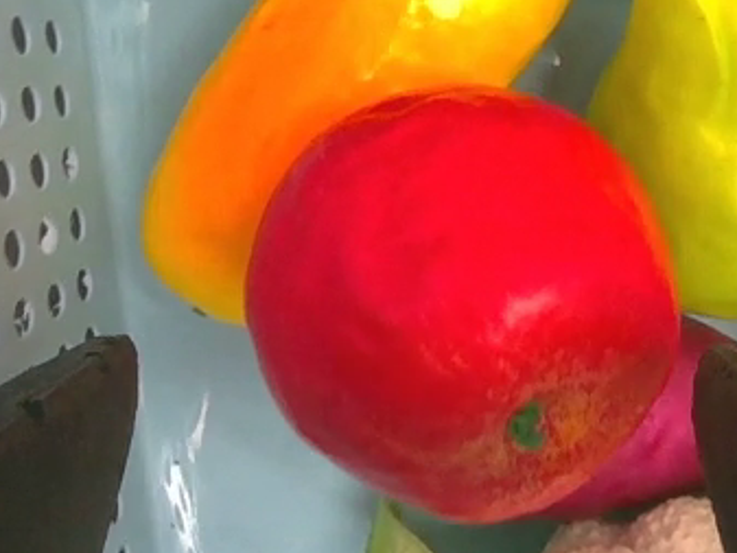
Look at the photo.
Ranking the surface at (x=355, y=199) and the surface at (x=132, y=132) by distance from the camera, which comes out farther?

surface at (x=132, y=132)

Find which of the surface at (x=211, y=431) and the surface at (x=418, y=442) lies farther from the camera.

surface at (x=211, y=431)

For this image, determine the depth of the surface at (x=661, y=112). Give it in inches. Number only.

6.9

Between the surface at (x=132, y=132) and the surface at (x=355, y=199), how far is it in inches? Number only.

4.6

